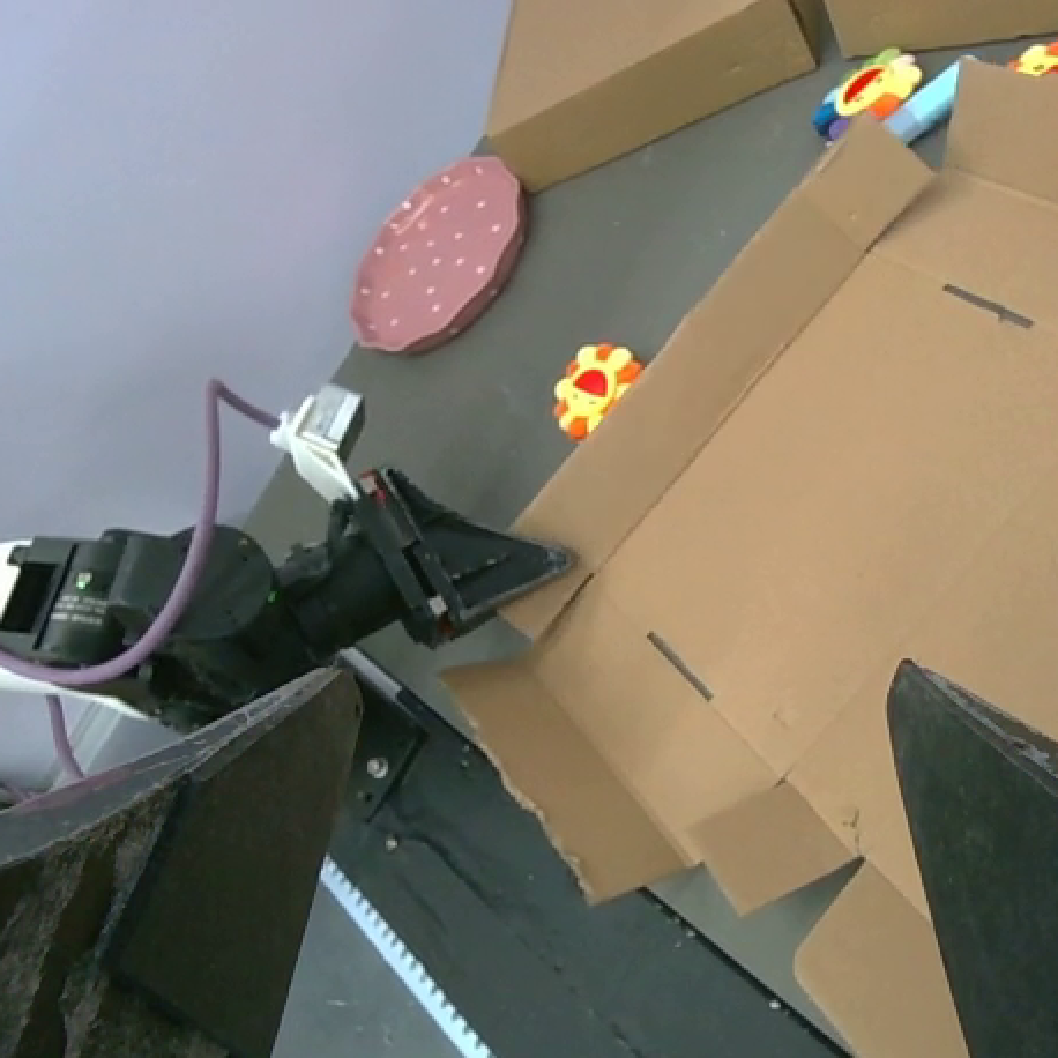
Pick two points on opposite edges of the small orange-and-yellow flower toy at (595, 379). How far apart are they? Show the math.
Actual size: about 6.4 cm
Opposite edges: (560, 421), (622, 347)
Size in the image = sqrt((622 - 560)^2 + (421 - 347)^2) = 97 px
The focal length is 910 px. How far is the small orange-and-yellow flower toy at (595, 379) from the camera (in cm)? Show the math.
Depth = focal length * actual size / size in the image = 910 * 6.4 / 97 = 60.0 cm
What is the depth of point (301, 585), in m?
0.480
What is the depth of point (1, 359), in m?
0.692
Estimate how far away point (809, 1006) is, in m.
0.397
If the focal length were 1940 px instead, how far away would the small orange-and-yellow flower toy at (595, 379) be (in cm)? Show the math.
Depth = focal length * actual size / size in the image = 1940 * 6.4 / 97 = 128.0 cm
